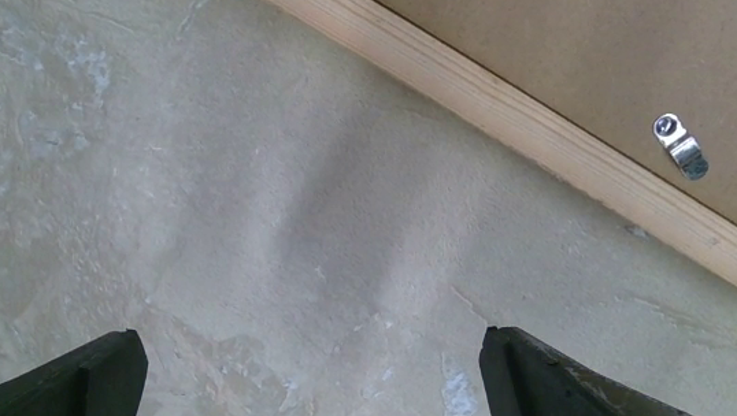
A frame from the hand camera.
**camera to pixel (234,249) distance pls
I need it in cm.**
roughly 20.8 centimeters

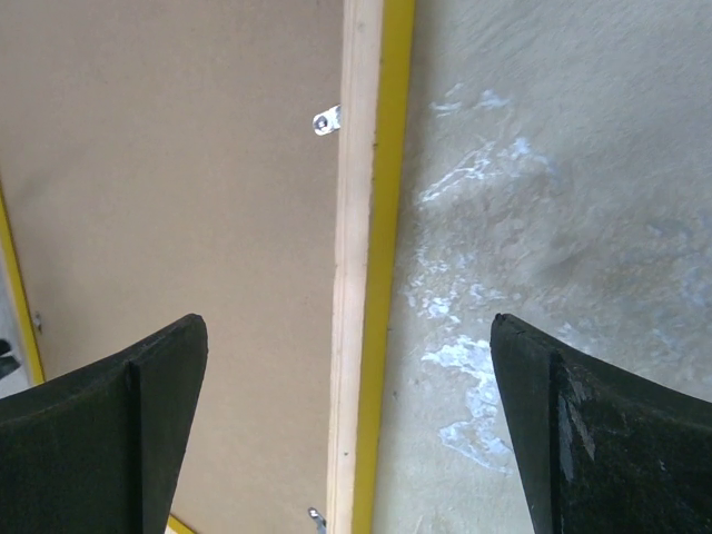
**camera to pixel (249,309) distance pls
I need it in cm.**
roughly 24.9 centimeters

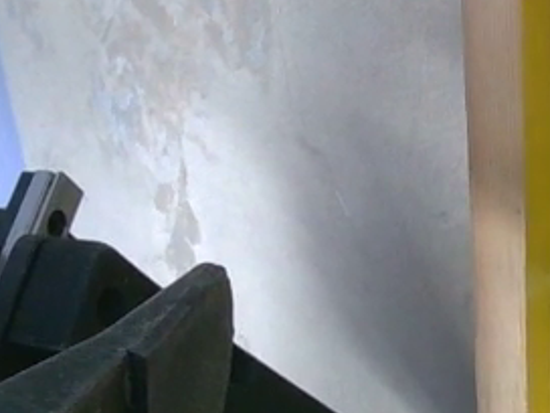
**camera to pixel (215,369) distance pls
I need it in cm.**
roughly 13.8 centimeters

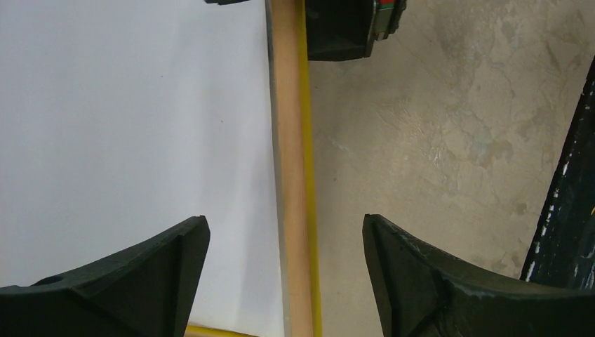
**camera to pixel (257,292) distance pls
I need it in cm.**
roughly 30.8 centimeters

